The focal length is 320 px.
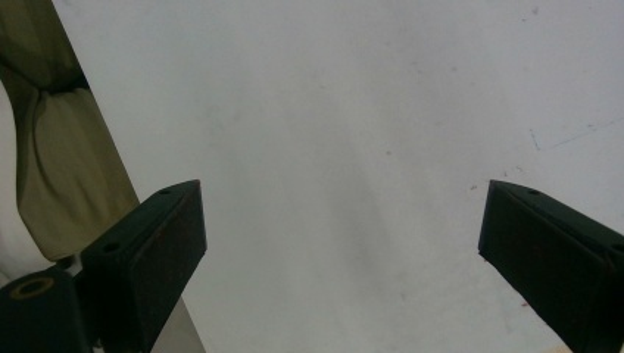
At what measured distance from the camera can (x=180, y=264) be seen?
81mm

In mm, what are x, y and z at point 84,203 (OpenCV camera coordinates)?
(-227, 28, 318)

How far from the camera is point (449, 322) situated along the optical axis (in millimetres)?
207

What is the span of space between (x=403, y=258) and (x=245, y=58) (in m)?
0.164

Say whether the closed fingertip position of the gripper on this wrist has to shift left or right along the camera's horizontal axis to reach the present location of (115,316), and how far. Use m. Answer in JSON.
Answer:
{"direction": "left", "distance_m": 0.046}

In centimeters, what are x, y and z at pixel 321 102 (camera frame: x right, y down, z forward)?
(0.6, -4.7, 20.3)

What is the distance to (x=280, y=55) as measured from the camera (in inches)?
7.96

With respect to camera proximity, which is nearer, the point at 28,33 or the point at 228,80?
the point at 228,80

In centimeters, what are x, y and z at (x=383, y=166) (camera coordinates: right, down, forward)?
(4.5, -0.6, 20.3)

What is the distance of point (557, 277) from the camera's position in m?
0.069

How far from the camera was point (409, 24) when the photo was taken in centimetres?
19.6

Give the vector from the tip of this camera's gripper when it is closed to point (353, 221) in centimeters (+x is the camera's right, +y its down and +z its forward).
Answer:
(1.8, 2.3, 9.4)

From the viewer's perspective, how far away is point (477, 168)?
0.199 meters

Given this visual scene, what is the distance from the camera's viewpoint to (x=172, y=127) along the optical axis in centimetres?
21.0

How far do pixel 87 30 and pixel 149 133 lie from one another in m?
0.079

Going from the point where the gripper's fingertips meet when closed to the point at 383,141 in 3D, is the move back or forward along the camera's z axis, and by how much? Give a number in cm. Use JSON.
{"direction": "forward", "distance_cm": 9.0}

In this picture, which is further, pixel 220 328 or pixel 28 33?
pixel 28 33

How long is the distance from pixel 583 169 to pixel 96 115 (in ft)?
1.371

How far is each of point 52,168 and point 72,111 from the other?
65 mm

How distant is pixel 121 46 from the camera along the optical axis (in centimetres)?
20.9

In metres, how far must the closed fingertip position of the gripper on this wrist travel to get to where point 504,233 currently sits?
0.051

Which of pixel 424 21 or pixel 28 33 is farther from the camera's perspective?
pixel 28 33

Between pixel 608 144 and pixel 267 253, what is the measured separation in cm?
22.3

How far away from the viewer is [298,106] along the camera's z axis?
0.204 metres

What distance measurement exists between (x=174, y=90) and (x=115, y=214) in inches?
7.80
